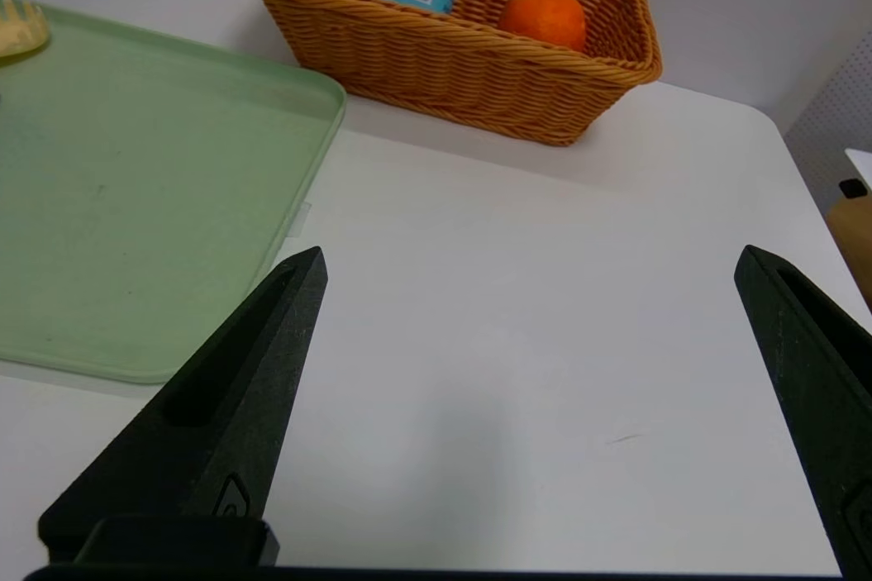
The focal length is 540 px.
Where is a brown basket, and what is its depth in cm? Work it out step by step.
Location: (436, 63)
Edges: (302, 65), (660, 65)
Apparent span = 660 - 302 = 358 px
Real span ≈ 26.2 cm
Distance = focal length × real span / apparent span = 540 × 26.2 / 358 = 39.5 cm
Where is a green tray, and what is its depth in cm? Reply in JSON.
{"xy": [135, 164], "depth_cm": 32.0}
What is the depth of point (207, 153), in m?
0.340
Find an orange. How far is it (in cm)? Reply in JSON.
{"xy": [542, 16], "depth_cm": 40.6}
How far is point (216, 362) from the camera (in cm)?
9.0
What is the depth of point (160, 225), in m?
0.295
